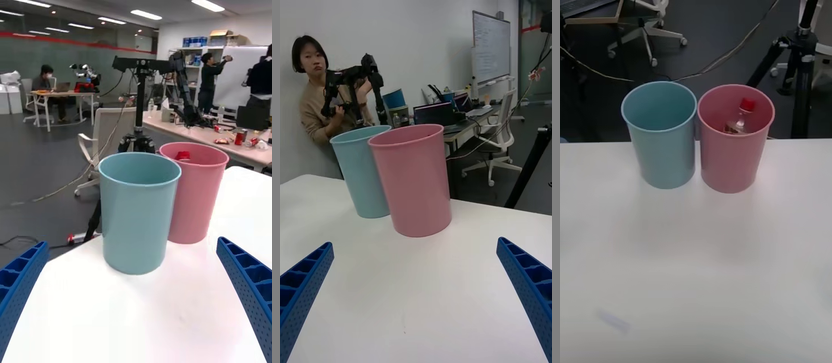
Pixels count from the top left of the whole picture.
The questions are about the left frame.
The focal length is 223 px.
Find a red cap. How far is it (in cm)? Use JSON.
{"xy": [183, 155], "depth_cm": 59.3}
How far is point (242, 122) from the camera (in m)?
2.309
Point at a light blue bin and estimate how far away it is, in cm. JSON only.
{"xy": [138, 215], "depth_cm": 40.2}
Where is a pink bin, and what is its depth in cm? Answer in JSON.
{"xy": [195, 198], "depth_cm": 50.3}
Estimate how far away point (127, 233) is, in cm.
42.5
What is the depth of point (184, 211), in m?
0.524
